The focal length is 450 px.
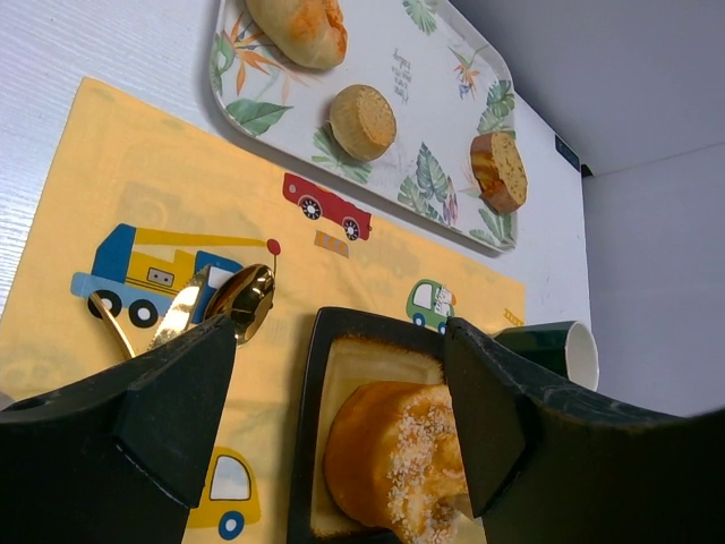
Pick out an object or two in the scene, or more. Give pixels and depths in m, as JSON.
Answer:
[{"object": "gold spoon", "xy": [240, 297], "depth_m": 0.302}]

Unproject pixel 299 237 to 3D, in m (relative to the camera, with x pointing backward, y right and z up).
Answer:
(-0.375, -0.046, 0.033)

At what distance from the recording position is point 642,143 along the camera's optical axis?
0.793 metres

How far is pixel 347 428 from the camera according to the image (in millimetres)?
342

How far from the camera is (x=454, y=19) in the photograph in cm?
58.5

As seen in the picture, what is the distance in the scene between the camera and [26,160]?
25.2 cm

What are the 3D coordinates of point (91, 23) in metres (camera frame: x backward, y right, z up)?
(-0.287, -0.172, 0.165)

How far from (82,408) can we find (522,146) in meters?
0.736

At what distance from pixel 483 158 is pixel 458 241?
120 millimetres

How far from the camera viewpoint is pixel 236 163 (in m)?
0.344

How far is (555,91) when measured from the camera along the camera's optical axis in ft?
2.373

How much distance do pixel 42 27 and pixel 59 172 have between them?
0.297ft

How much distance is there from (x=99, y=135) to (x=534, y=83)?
66.9cm

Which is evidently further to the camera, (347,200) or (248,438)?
(347,200)

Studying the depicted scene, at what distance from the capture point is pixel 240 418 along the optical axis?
12.48 inches

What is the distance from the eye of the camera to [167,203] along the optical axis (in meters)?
0.303

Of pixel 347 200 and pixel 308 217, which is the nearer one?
pixel 308 217

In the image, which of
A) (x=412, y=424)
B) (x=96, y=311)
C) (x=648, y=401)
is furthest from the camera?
(x=648, y=401)
